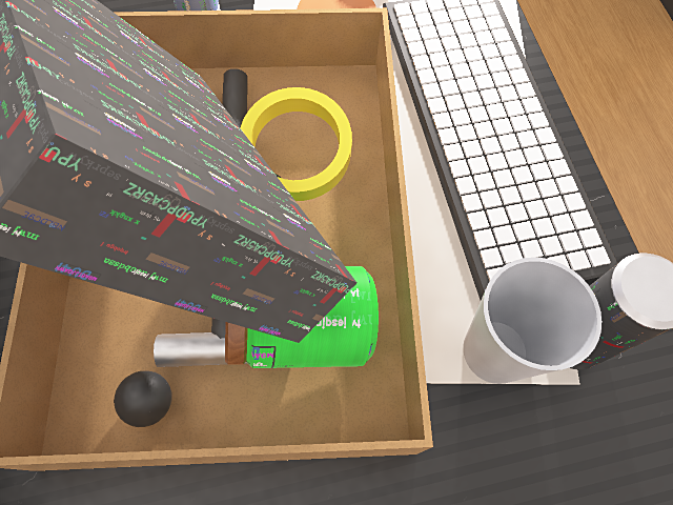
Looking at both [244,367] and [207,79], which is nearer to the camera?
[244,367]

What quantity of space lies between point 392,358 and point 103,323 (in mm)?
250

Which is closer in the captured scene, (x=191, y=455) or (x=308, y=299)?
(x=308, y=299)

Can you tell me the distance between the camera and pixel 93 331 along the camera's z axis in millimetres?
477

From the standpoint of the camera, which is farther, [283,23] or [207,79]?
[207,79]

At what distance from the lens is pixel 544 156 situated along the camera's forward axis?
21.44 inches

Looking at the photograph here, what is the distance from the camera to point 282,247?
28.9cm

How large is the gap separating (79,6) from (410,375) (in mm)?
350

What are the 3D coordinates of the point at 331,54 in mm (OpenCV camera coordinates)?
(-5, -207, 582)

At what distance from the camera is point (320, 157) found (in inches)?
21.73

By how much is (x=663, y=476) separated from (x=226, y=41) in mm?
550

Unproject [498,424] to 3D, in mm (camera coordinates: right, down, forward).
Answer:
(133, 141, 456)

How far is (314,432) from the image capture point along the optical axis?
448 millimetres

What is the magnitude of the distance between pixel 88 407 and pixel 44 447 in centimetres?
4.2

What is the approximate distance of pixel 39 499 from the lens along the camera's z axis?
42.8 cm

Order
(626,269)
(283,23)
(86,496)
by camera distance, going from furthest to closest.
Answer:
(283,23) → (86,496) → (626,269)

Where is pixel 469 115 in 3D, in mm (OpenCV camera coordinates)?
(134, -138, 562)

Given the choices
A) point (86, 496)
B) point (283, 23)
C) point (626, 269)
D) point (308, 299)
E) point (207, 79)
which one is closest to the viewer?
point (308, 299)

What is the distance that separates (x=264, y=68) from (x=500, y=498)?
466 mm

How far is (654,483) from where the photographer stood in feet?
1.446

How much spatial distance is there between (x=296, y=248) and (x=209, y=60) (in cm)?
36.1

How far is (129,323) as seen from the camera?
1.577 ft

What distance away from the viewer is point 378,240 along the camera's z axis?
51.7cm
